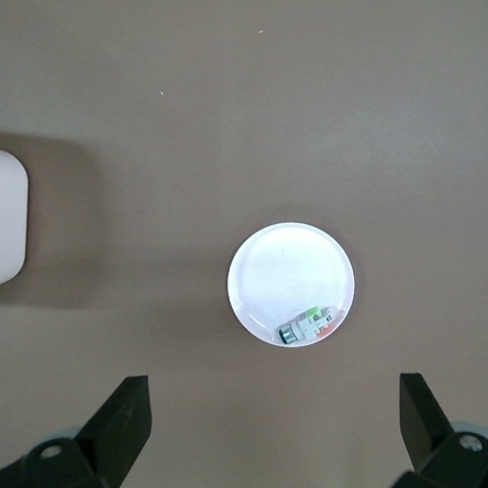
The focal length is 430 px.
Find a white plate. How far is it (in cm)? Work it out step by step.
Location: (289, 269)
Edges: (228, 285), (353, 285)
Size in the image = 353 - 228 = 125 px
Physical size: about 18.4 cm
Depth = focal length * physical size / size in the image = 430 * 18.4 / 125 = 63.3 cm
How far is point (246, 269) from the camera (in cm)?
63.0
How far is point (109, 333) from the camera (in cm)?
64.6
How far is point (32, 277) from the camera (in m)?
0.64
